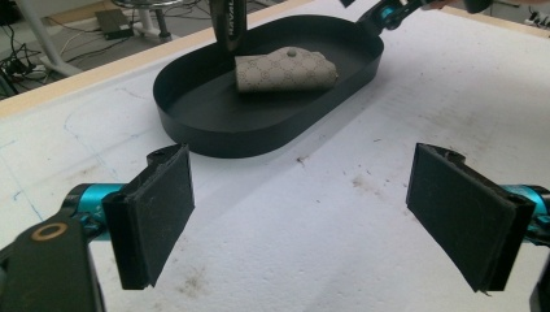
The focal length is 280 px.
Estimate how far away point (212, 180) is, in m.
0.227
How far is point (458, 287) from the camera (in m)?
0.174
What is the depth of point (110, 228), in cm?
6.8
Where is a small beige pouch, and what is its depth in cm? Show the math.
Position in the image: (291, 69)
Opposite edges: (235, 70), (335, 67)
Size in pixels = √((335 − 235)² + (70 − 67)²) = 100 px
Actual size ≈ 10.8 cm
Distance from the camera = focal length × actual size / size in pixels = 280 × 10.8 / 100 = 30.2 cm
